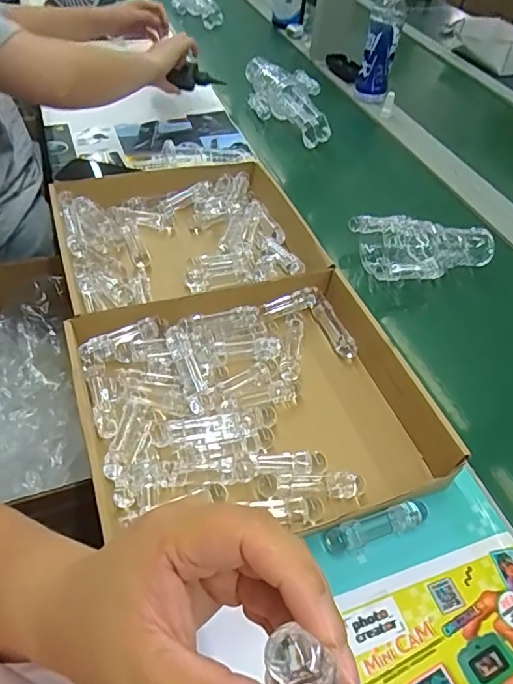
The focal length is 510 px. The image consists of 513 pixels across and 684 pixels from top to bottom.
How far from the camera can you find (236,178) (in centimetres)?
77.4

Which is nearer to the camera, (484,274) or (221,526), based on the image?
(221,526)

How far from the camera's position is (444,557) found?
44.3cm

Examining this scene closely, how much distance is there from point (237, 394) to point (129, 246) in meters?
0.29

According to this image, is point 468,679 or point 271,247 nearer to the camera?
point 468,679

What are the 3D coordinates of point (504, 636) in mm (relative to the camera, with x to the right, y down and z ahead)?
(197, 233, 404)

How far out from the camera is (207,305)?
0.57 m

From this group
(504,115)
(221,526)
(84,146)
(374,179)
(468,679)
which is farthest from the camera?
(504,115)

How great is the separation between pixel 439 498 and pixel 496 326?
15.59 inches

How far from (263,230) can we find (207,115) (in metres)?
0.40

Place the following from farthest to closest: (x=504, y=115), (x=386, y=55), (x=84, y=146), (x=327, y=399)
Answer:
(x=504, y=115), (x=386, y=55), (x=84, y=146), (x=327, y=399)

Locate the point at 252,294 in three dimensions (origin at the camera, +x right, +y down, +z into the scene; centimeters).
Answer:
(-0.5, -5.5, 59.0)

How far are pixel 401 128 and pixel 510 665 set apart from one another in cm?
99.1

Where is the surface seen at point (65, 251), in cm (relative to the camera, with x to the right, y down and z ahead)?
(-23.4, -11.1, 62.7)

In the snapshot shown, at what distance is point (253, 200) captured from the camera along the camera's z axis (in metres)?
0.74

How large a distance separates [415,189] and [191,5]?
2.852 feet

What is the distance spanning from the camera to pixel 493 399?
2.711 ft

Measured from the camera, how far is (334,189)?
4.284 feet

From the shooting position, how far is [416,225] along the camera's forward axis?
706mm

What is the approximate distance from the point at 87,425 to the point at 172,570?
309 mm

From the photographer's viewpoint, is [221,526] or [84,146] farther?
[84,146]

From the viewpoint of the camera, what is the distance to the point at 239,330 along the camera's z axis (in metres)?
0.58

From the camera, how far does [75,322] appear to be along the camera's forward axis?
52.5 cm
